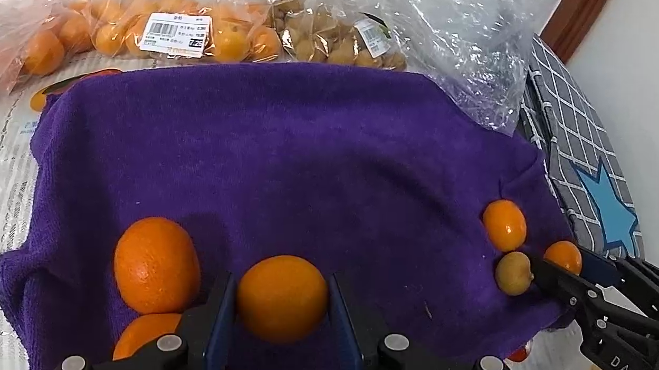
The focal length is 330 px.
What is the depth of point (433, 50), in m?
0.239
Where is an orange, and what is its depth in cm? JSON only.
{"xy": [282, 299], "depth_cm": 10.1}
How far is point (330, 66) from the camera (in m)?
0.215
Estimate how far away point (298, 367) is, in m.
0.133
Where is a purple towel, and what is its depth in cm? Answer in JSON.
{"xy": [286, 150], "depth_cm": 20.4}
